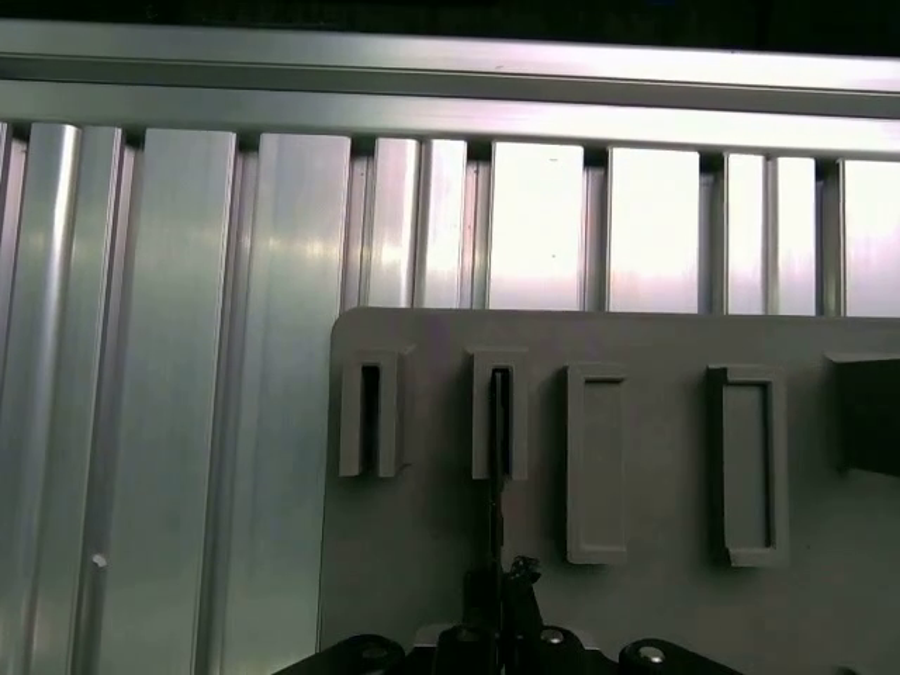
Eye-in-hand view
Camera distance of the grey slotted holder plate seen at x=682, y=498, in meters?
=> Roughly 0.175 m.
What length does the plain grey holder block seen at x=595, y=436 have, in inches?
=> Roughly 2.3 in.
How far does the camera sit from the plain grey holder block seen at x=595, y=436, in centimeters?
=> Roughly 16.8 cm.
